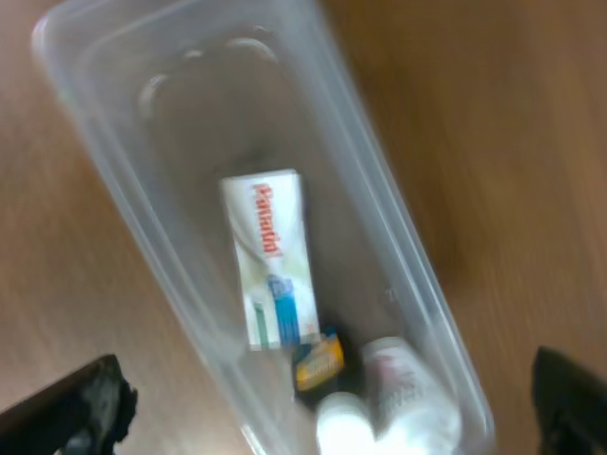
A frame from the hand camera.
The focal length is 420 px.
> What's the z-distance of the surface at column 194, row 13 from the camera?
Approx. 29.1 centimeters
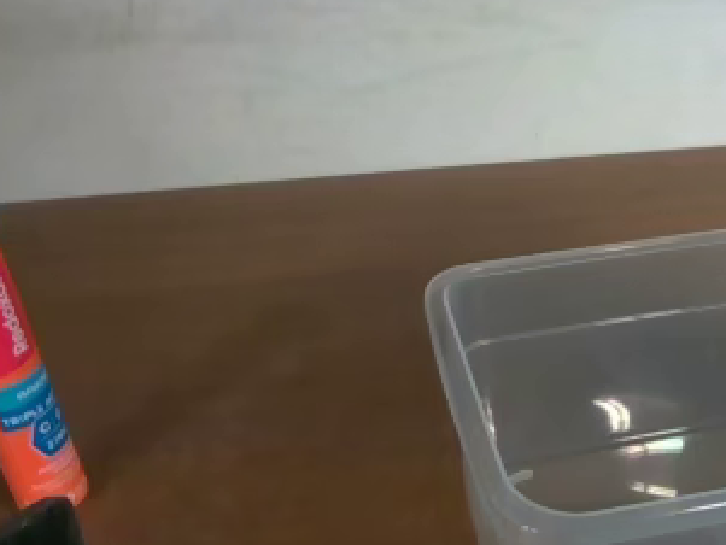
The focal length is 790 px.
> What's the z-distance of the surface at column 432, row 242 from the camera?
Approx. 52.8 centimeters
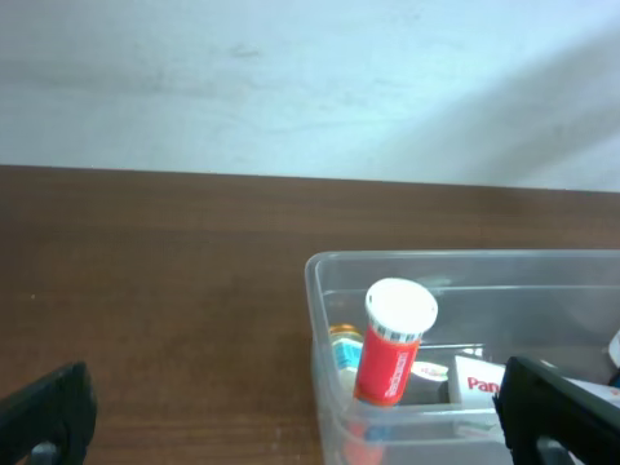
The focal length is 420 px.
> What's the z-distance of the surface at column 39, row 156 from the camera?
Approx. 60.0 centimeters
